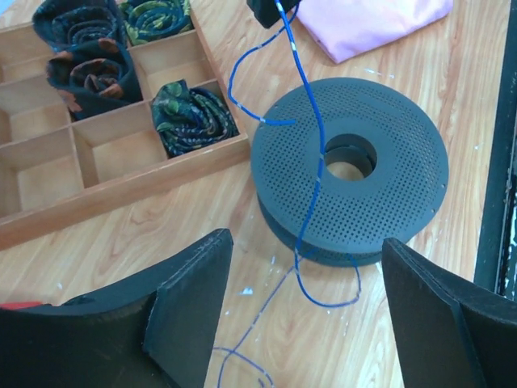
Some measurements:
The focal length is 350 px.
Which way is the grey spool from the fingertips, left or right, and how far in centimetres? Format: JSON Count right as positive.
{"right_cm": 7.5}

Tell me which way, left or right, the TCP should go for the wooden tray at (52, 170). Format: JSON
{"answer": "left"}

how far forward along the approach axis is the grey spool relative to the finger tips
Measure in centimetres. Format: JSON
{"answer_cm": 19.9}

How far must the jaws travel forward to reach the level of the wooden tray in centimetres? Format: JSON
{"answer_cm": 19.4}

